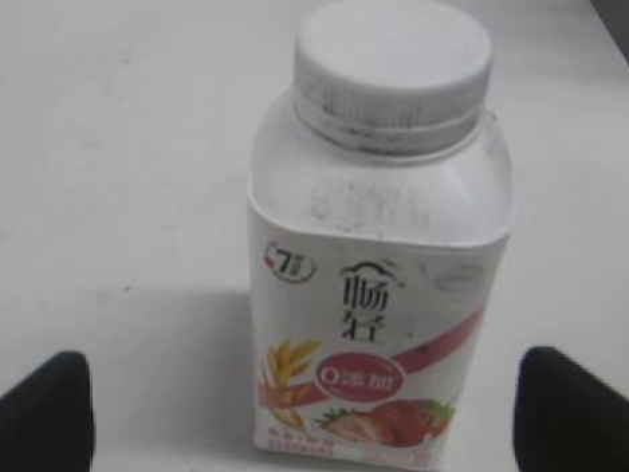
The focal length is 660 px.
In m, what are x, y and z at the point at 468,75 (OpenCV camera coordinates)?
(0.028, -0.029, 0.121)

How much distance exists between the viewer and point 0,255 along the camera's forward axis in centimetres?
24.3

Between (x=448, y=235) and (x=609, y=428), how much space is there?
0.152ft

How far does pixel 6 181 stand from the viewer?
0.891ft

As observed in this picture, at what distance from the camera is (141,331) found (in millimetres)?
221

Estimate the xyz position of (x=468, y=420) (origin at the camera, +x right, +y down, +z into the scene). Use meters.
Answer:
(0.046, 0.055, 0.202)

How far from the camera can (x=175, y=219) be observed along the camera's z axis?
0.846 feet

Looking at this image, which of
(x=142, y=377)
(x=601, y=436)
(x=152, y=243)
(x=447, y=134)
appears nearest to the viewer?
(x=601, y=436)

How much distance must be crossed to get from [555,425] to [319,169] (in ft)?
0.197

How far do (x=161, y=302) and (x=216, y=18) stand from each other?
202 mm

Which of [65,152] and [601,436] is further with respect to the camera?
[65,152]

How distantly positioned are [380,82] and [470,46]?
0.88 inches

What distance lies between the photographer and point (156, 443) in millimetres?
195

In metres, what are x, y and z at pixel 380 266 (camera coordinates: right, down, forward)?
(0.013, 0.006, 0.132)

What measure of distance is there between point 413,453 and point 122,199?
0.500 feet

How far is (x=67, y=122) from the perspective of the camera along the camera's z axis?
0.300 m

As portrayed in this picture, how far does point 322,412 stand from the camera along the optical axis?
0.168 meters

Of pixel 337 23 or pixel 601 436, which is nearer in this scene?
pixel 601 436

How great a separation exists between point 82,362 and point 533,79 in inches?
10.97

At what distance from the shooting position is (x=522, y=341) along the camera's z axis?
0.728 ft

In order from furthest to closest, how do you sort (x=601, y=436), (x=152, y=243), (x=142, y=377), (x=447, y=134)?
(x=152, y=243), (x=142, y=377), (x=447, y=134), (x=601, y=436)

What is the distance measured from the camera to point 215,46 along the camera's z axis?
0.347 m

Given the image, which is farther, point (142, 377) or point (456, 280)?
point (142, 377)
